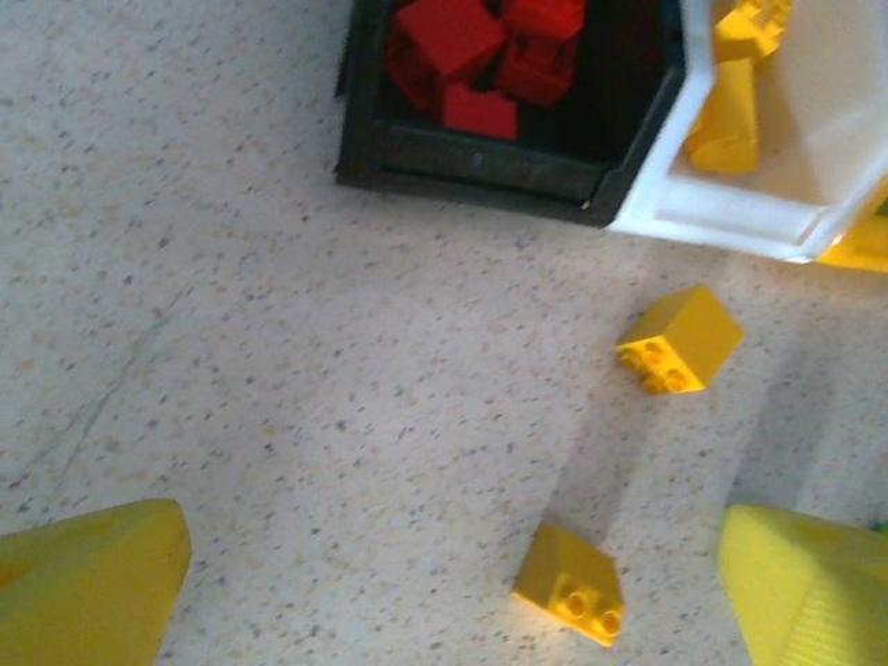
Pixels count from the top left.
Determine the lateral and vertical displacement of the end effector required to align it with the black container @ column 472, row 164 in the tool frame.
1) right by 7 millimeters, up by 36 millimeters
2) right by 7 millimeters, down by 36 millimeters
1) right by 7 millimeters, up by 36 millimeters
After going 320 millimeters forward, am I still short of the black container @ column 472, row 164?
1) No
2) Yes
1) No
